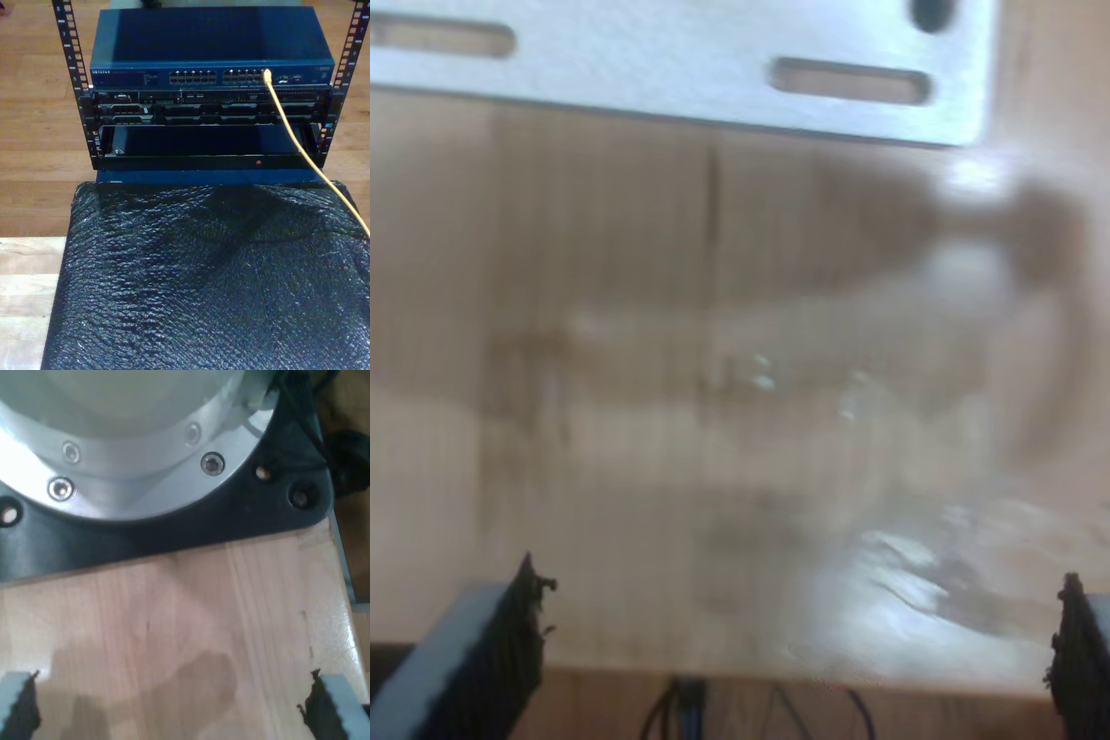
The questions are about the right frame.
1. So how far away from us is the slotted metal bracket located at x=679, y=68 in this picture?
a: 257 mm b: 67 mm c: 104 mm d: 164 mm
d: 164 mm
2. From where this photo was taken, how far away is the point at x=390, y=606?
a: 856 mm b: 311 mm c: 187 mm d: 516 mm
c: 187 mm
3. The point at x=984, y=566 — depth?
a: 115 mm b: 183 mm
b: 183 mm
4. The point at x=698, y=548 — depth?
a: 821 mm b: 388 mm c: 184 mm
c: 184 mm
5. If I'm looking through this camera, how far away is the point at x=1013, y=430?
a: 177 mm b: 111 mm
a: 177 mm
